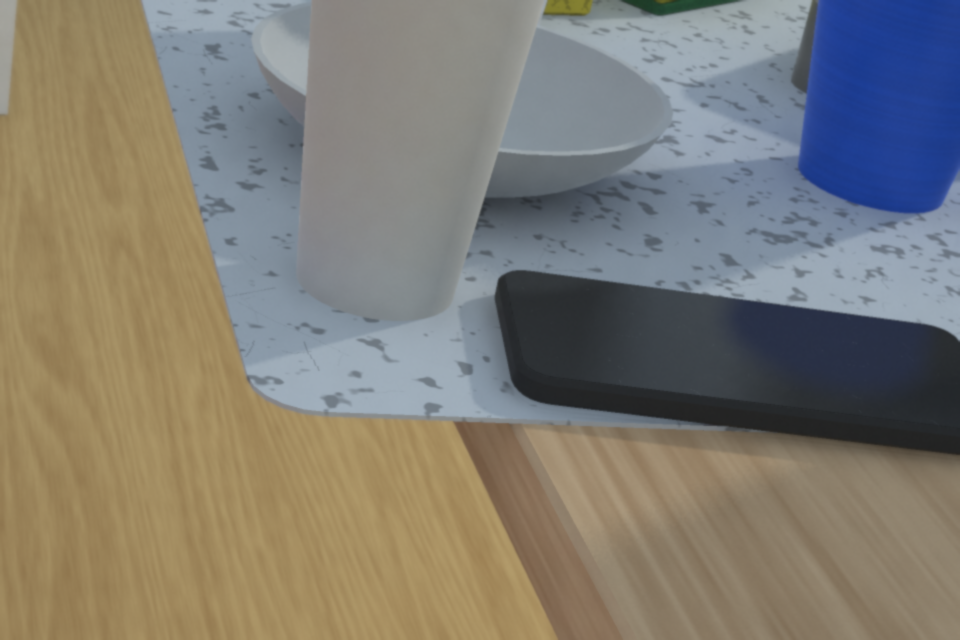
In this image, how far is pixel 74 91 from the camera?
9.285 feet

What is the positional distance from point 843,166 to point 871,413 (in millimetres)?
187

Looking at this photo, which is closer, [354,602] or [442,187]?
[442,187]

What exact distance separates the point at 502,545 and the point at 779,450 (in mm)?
1434

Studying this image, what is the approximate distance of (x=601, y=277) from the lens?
0.585m

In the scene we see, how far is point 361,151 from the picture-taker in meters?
0.505

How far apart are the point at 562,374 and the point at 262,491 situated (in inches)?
57.53

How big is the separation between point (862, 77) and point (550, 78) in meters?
0.113

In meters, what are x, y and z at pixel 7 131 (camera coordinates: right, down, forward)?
(-0.665, -0.265, 2.647)

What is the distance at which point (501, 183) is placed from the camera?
0.591m

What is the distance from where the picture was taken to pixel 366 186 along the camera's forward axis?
0.509 m

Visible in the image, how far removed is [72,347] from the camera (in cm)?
212.9

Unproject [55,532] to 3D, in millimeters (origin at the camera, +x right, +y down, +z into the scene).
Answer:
(-407, 204, 1800)

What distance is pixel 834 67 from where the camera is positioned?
67.2 cm

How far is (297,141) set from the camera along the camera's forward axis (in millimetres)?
639

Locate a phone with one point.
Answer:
(730, 361)

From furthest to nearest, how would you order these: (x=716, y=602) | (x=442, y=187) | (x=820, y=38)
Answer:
(x=820, y=38) > (x=442, y=187) > (x=716, y=602)

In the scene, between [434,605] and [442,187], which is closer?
[442,187]
